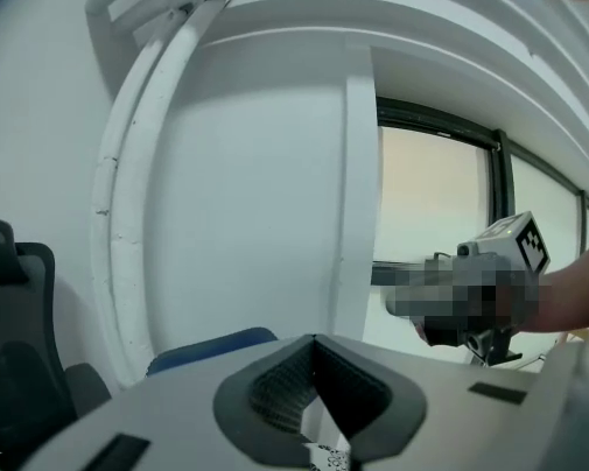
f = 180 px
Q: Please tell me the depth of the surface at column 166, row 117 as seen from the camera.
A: 0.60 m
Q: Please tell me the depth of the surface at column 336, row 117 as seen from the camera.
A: 0.50 m
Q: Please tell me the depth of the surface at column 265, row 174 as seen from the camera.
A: 0.53 m
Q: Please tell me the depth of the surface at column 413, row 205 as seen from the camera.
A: 0.77 m
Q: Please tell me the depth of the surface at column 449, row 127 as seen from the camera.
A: 0.64 m
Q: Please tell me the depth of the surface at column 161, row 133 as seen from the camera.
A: 0.60 m
